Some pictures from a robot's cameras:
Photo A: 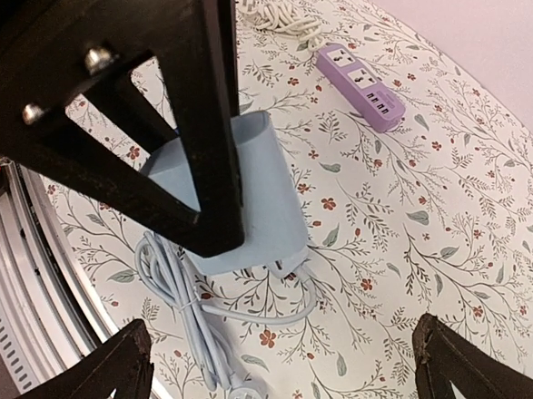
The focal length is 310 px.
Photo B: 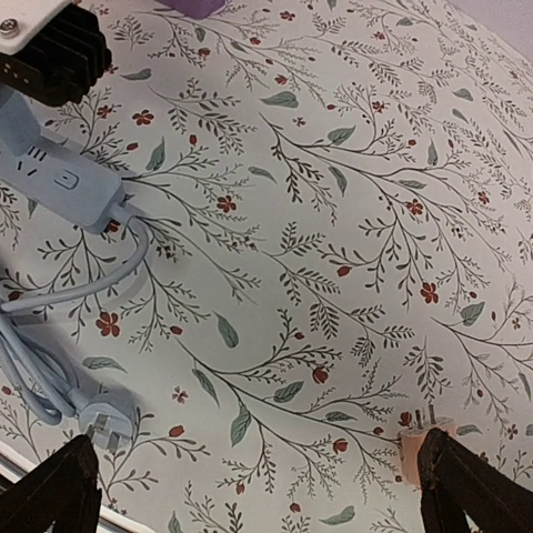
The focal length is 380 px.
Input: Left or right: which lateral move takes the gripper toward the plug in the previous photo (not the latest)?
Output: right
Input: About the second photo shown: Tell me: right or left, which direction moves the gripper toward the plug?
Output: left
